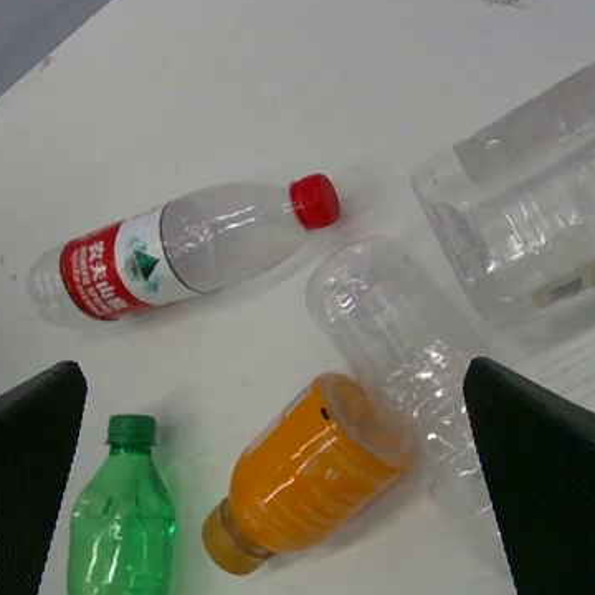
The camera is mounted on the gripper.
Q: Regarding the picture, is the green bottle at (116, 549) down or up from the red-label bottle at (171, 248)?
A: down
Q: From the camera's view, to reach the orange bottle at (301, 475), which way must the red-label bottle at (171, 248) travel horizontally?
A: right
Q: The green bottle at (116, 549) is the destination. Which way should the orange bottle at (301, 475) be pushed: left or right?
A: left
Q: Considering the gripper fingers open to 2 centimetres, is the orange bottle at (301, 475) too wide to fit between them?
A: yes
